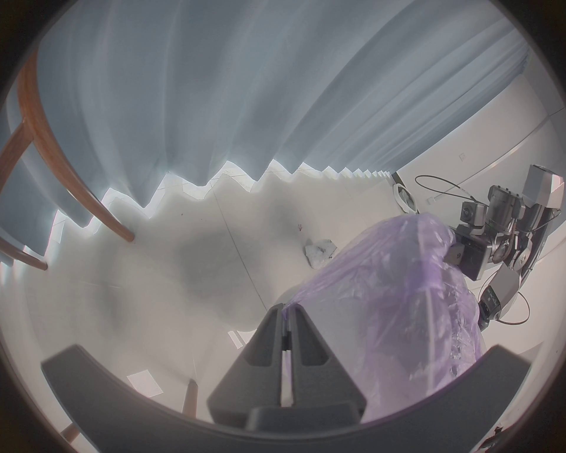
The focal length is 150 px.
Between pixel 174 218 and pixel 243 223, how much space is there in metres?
0.231

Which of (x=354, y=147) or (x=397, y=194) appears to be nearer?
(x=354, y=147)

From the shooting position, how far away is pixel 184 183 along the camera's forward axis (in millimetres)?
480

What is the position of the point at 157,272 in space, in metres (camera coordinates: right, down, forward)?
(-0.351, 0.125, 0.343)

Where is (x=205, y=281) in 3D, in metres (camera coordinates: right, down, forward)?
(-0.225, 0.155, 0.397)

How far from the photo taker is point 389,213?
1.206 meters

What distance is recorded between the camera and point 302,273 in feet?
1.824

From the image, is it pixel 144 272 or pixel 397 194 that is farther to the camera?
pixel 397 194

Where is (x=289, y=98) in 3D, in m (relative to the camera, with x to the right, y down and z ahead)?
(0.016, -0.317, 0.309)

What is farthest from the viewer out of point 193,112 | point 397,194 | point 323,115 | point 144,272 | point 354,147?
point 397,194

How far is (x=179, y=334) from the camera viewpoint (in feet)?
1.000

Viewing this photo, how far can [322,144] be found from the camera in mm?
654

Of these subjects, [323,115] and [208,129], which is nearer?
[208,129]

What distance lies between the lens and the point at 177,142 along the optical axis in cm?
31.5

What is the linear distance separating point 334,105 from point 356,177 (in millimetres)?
845

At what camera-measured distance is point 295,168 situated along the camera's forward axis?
2.224 ft

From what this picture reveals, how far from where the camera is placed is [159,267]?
1.148ft

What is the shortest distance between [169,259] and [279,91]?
53.8 centimetres

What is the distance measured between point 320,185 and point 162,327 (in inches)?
35.83

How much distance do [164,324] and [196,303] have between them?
11.0 centimetres

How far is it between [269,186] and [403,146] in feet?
3.854

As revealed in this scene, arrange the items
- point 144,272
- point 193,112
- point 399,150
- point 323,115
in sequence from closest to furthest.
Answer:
point 193,112 → point 144,272 → point 323,115 → point 399,150

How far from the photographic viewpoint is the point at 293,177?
2.483 ft
